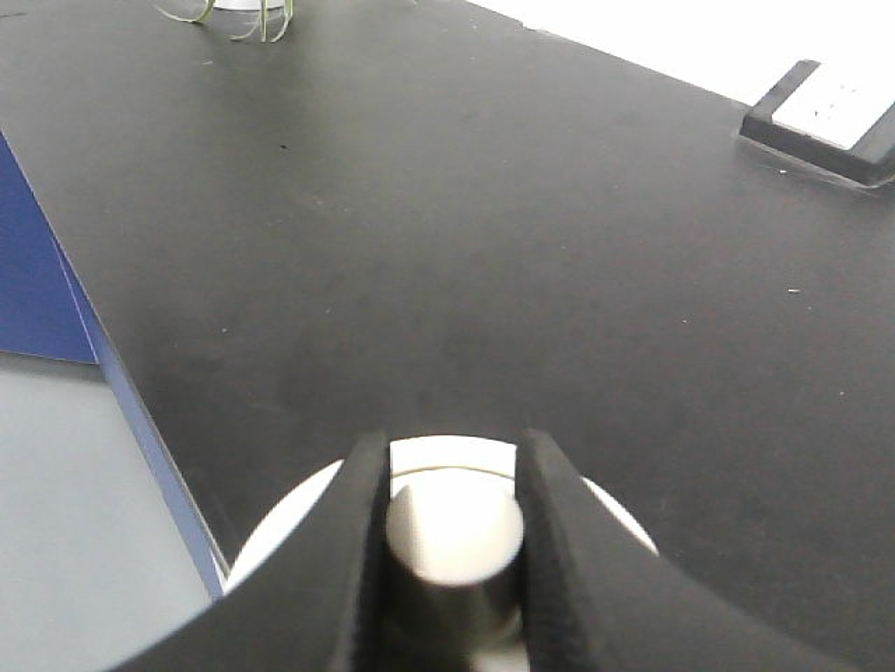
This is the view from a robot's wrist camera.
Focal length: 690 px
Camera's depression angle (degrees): 39 degrees
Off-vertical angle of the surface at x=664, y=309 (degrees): 90 degrees
